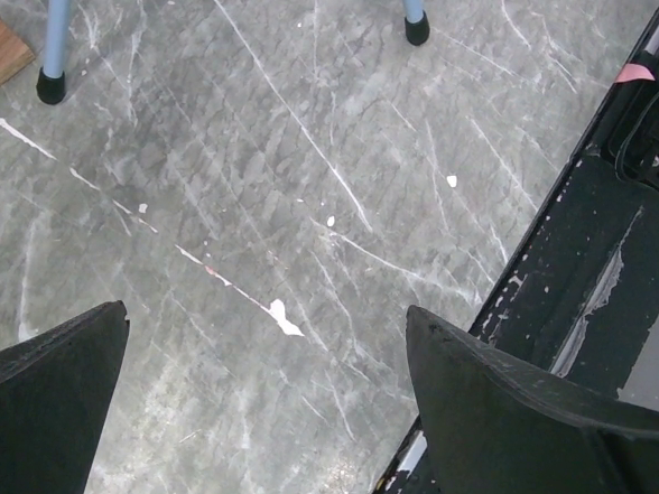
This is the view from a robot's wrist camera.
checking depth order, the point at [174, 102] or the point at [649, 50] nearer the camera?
point at [174, 102]
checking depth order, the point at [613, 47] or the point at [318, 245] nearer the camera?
point at [318, 245]
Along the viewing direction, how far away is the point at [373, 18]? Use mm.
424
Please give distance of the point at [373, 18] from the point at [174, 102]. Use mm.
187
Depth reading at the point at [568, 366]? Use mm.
382
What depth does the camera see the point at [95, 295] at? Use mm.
332
